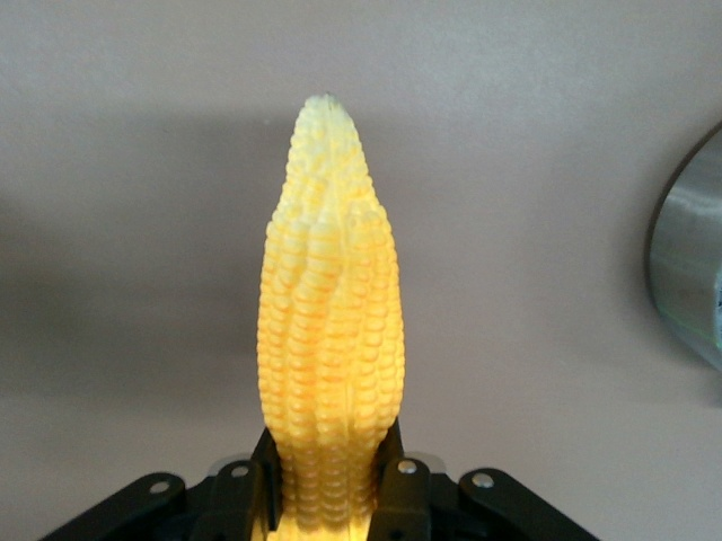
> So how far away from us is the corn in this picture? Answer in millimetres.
118 mm
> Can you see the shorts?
nope
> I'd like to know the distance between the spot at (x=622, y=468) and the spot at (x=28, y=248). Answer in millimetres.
580 mm
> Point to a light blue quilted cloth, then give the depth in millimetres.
I can't see the light blue quilted cloth here.
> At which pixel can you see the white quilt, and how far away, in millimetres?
No white quilt in view, so I can't say.
